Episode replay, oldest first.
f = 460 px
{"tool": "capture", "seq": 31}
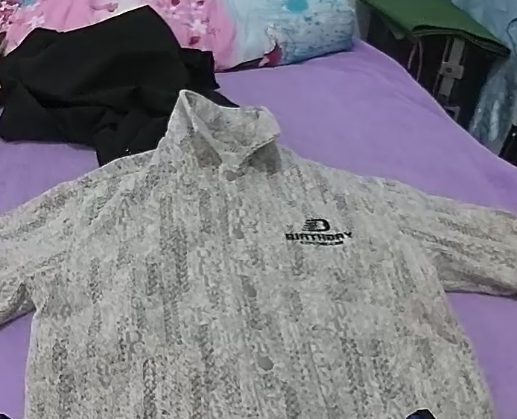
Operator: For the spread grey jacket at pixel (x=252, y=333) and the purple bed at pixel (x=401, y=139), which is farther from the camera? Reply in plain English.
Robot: It's the purple bed.
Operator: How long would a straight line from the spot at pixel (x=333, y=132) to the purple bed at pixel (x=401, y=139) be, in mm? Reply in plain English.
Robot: My estimate is 143 mm.
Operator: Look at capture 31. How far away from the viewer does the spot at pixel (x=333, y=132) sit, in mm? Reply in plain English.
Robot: Depth: 940 mm.
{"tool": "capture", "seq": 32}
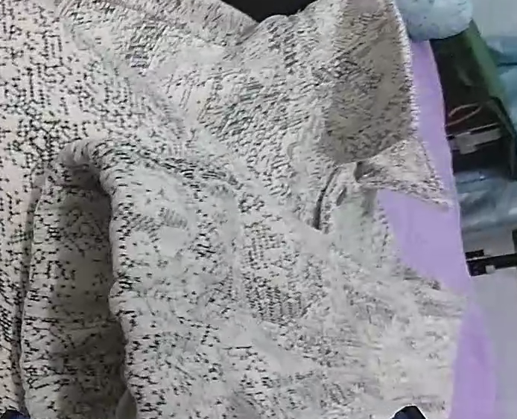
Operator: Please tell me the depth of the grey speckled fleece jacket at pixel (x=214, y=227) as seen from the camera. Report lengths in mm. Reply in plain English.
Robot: 170 mm, roughly.
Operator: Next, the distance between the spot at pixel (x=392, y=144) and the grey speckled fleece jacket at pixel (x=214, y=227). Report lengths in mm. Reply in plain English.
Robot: Best guess: 169 mm.
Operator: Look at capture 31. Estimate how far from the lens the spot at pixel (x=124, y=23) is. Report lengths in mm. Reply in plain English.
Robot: Roughly 978 mm.
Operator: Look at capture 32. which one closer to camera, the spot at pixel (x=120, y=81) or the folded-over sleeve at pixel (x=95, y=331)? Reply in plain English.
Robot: The folded-over sleeve at pixel (x=95, y=331) is closer to the camera.
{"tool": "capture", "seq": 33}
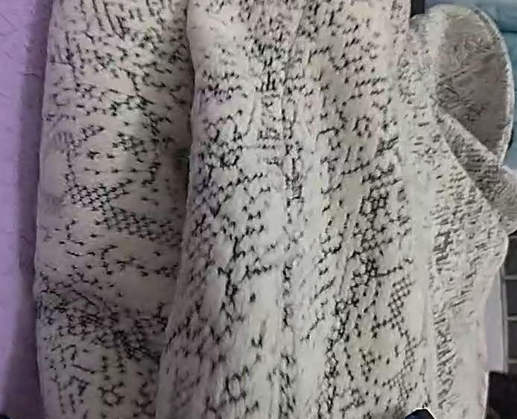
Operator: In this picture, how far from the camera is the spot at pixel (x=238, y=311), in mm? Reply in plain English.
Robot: It's about 73 mm away.
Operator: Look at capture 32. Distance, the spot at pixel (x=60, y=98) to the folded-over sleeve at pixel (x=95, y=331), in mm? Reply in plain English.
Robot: approx 85 mm
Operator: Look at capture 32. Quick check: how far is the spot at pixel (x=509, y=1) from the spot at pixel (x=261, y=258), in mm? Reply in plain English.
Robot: Roughly 1438 mm in a straight line.
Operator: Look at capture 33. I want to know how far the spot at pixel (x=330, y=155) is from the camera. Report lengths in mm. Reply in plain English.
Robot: Estimated at 107 mm.
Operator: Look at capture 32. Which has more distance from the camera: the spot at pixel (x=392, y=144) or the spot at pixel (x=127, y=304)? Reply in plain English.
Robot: It's the spot at pixel (x=392, y=144).
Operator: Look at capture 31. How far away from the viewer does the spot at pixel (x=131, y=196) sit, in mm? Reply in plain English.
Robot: Close to 664 mm.
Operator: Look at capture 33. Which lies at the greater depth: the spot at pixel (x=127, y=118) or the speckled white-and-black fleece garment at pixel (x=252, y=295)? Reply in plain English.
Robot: I think the spot at pixel (x=127, y=118).
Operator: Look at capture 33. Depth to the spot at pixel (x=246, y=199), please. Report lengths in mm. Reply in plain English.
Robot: Close to 81 mm.
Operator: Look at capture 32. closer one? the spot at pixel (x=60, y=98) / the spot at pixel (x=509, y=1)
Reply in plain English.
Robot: The spot at pixel (x=60, y=98) is nearer the lens.
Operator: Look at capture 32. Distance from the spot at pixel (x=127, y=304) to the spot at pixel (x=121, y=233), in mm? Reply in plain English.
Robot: ~21 mm
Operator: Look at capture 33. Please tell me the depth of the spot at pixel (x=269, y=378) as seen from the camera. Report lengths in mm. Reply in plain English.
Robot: Maybe 70 mm.
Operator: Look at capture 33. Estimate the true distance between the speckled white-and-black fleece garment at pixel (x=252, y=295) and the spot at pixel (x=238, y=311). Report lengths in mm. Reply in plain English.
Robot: Roughly 3 mm in a straight line.
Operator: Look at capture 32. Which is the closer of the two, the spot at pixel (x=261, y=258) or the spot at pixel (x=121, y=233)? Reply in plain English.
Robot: The spot at pixel (x=121, y=233) is the nearer one.
